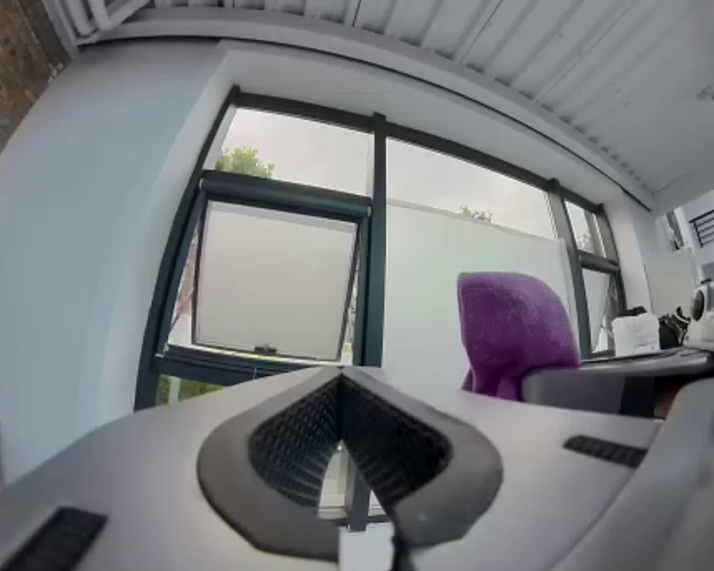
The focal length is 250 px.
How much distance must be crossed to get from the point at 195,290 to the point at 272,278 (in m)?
0.395

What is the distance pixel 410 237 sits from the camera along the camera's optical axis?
4.226 feet

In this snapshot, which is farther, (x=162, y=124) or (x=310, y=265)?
(x=310, y=265)

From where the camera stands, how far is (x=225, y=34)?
832 millimetres

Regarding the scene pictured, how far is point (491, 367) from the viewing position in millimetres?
139

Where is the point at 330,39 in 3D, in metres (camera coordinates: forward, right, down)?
(0.926, -0.119, -1.264)

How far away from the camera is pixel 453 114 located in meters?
1.280

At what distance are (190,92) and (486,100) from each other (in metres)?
1.672

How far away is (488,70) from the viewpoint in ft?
3.894

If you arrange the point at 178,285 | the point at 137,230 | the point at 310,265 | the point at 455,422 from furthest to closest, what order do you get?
the point at 310,265 → the point at 178,285 → the point at 137,230 → the point at 455,422

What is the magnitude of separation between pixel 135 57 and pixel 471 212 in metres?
2.219

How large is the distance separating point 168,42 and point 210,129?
0.680 m

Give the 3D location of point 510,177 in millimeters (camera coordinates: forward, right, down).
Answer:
(1680, 1204, -799)

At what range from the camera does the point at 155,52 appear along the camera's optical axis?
757 mm

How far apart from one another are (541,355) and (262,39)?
5.430 feet

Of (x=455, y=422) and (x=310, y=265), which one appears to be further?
(x=310, y=265)

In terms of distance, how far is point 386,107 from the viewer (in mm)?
1280

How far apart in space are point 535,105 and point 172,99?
2.240m

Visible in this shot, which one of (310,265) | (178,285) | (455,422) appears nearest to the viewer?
(455,422)

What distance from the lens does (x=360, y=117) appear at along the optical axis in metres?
1.358

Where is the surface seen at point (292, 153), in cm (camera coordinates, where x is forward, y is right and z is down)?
(124.1, -35.8, -72.6)

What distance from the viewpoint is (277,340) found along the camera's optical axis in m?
1.248

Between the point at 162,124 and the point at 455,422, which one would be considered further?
the point at 162,124
